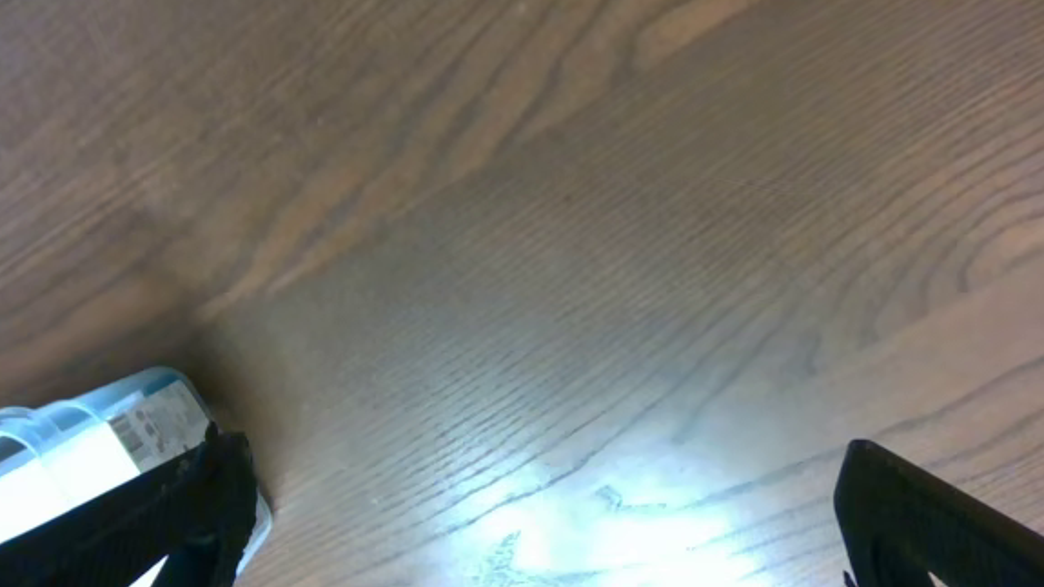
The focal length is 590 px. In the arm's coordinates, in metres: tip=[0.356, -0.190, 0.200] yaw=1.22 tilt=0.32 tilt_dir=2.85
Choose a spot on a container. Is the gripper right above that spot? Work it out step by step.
Container: at (78, 453)
Spot straight below the gripper: (555, 291)
Gap right in the picture ≈ -0.204 m
Gap up in the picture ≈ -0.063 m
Picture right, in the arm's axes = (cos(yaw), sin(yaw)) = (cos(1.22), sin(1.22)) = (0.344, 0.939)
Picture up, in the arm's axes = (-sin(yaw), cos(yaw)) = (-0.939, 0.344)
Move = gap right × picture right + gap up × picture up = -0.204 × (0.344, 0.939) + (-0.063) × (-0.939, 0.344) = (-0.011, -0.213) m
New position = tip + move = (0.356, -0.190) + (-0.011, -0.213) = (0.345, -0.403) m
Length of the move = √((-0.011)² + (-0.213)²) = 0.213 m
Lined up (within 0.02 m)? 0.213 ≥ 0.02, so no
